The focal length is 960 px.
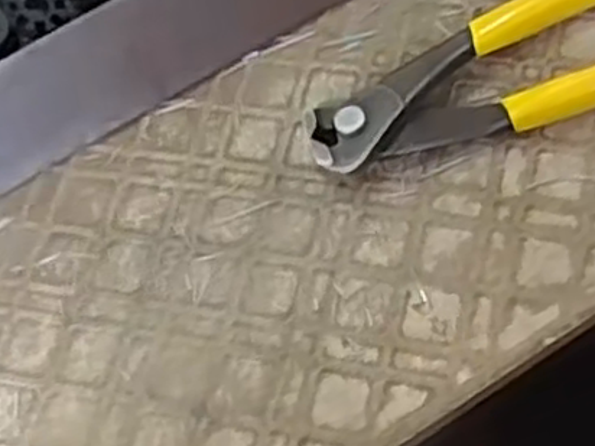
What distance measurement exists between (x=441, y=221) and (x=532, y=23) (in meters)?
0.07

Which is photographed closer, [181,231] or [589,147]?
[589,147]

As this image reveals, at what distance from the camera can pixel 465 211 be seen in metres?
0.29

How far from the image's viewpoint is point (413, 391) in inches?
10.66

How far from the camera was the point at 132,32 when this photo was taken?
0.33 m

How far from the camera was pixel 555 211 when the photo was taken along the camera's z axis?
0.28m

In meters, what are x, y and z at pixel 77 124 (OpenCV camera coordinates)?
(-0.071, -0.032, 0.338)

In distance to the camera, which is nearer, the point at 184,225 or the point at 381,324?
the point at 381,324

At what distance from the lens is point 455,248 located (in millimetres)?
286

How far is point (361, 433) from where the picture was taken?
270 millimetres

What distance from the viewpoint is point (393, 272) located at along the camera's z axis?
0.29 meters

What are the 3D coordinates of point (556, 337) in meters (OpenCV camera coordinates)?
(0.074, 0.033, 0.265)

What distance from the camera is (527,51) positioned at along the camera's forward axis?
1.012 feet

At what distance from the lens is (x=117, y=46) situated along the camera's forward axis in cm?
33.1

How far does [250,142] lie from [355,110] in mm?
43

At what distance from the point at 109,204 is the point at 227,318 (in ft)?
0.20

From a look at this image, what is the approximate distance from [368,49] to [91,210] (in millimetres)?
105

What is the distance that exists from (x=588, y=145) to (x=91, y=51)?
16.4 cm

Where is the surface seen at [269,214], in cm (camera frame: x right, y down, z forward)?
(-0.8, -0.3, 31.0)

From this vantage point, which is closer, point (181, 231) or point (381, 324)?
point (381, 324)

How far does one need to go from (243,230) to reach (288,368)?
50mm
